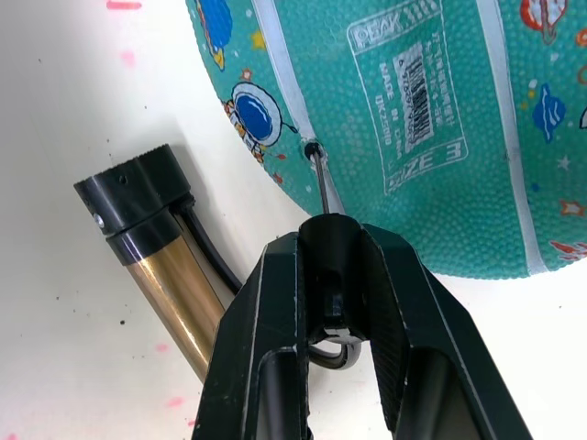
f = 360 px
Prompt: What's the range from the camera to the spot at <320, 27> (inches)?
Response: 3.9

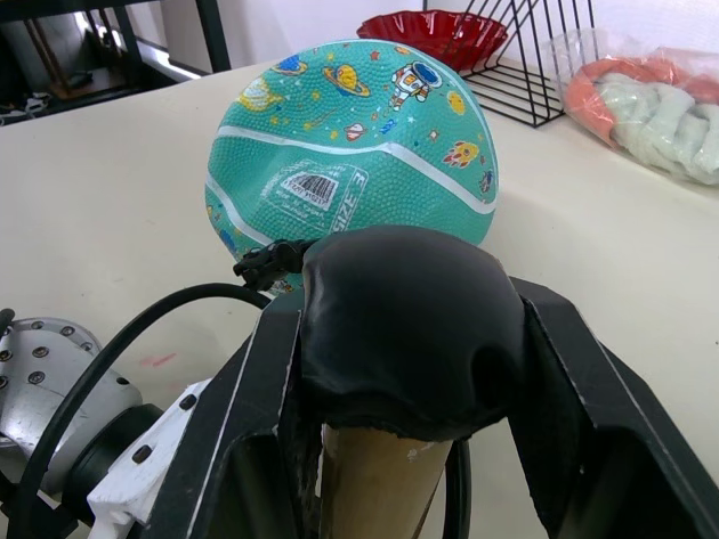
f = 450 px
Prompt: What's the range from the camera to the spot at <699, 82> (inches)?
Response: 19.0

